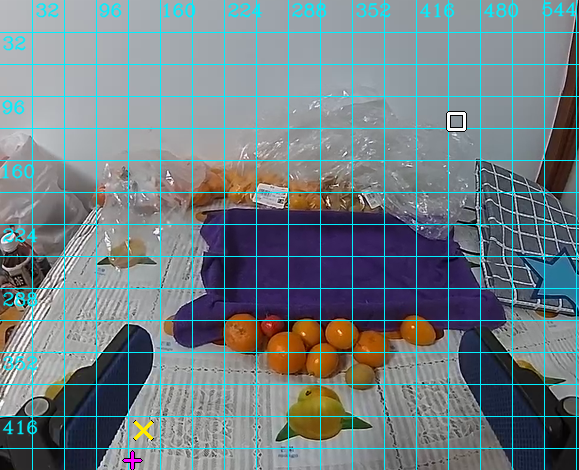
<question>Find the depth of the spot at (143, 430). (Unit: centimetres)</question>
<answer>28.2</answer>
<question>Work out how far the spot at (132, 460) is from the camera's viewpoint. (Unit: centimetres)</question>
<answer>25.5</answer>
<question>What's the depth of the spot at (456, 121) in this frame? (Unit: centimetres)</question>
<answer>66.5</answer>
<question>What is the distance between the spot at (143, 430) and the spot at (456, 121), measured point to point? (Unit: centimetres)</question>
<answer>73.5</answer>
